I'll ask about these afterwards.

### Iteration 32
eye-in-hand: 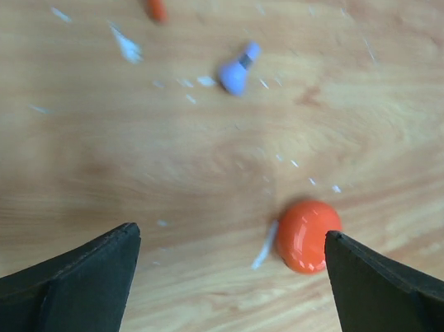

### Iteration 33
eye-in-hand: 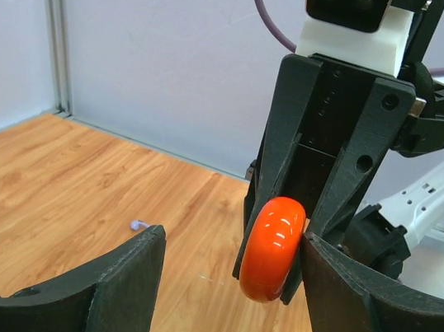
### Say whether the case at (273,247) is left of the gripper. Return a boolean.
False

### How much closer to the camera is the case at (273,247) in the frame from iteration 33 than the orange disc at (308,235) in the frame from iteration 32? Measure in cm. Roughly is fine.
7cm.

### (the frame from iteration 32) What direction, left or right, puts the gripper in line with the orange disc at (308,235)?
Right.

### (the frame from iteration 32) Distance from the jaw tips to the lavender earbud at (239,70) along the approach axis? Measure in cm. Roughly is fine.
Around 8cm.

